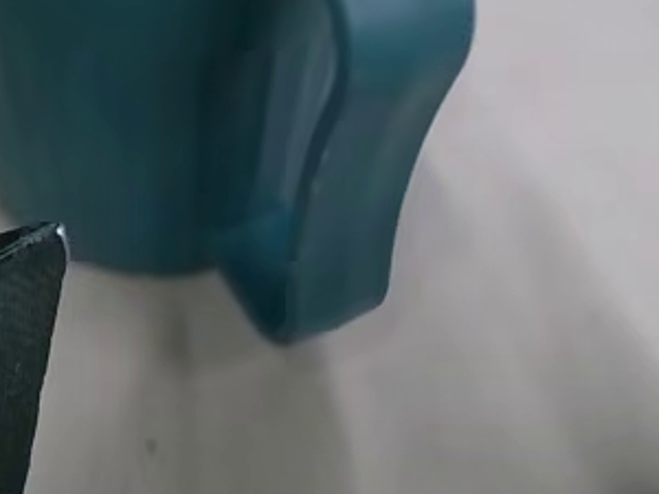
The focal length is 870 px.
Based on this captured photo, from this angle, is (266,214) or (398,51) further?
(266,214)

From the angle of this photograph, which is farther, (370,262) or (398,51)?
(370,262)

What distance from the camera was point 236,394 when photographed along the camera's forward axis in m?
0.14

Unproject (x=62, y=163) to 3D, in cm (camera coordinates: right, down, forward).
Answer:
(-4.1, -1.3, 13.0)

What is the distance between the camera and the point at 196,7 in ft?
0.35

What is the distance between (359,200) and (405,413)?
4.2 cm

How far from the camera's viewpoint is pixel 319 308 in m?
0.13

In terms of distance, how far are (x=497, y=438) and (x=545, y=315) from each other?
1.03 inches

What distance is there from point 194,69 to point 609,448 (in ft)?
0.28

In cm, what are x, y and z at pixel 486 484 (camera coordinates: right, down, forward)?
(2.3, 3.5, 13.5)

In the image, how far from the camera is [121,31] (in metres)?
0.11

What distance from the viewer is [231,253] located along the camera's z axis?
5.55 inches

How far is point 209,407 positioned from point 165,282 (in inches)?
0.92

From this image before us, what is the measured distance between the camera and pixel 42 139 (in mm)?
127

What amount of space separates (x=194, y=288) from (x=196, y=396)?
19 mm

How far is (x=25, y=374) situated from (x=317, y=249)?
46mm

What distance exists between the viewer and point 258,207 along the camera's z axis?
5.35 inches

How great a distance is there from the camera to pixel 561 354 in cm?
15.1

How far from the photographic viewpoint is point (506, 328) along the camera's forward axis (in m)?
0.15

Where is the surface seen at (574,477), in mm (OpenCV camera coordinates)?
(37, 35, 138)
